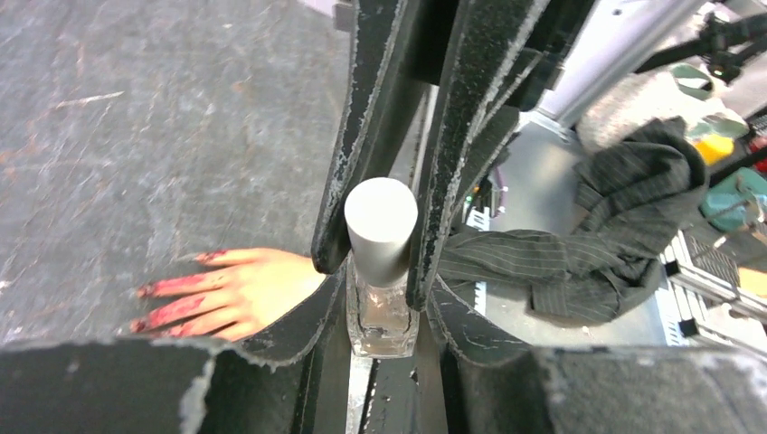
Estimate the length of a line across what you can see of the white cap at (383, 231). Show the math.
True size ≈ 1.4 cm
Edges: (350, 238), (413, 225)
Size in pixels = √((413 - 350)² + (238 - 225)²) = 64 px
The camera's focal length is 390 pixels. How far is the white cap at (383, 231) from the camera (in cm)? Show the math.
Distance = focal length × true size / size in pixels = 390 × 1.4 / 64 = 8.5 cm
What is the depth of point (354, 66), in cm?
8.2
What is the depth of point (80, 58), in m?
0.455
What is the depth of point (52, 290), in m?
0.333
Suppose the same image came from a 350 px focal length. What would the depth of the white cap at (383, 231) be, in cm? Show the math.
Distance = focal length × true size / size in pixels = 350 × 1.4 / 64 = 7.7 cm
